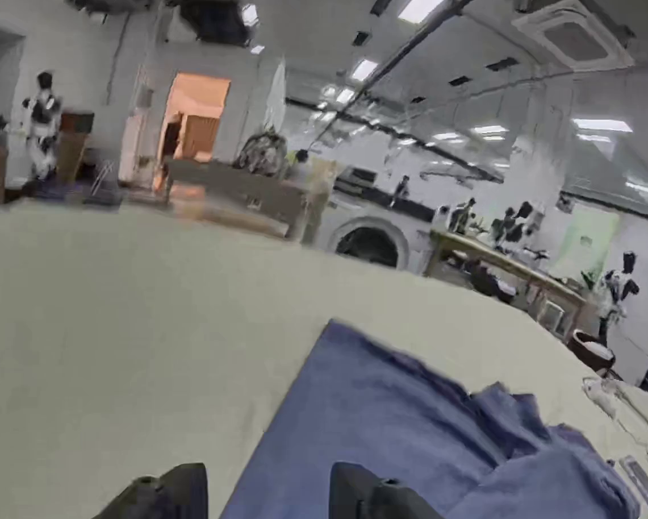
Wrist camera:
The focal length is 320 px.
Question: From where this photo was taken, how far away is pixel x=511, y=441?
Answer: 14.3 inches.

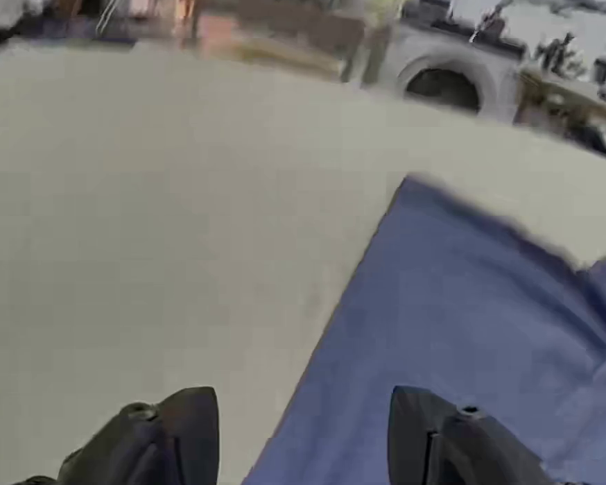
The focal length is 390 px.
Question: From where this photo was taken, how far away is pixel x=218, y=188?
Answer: 16.1 inches.

